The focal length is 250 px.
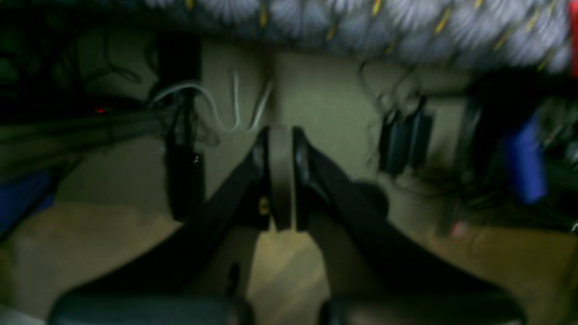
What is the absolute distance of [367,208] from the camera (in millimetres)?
70

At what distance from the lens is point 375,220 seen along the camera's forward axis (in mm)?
65
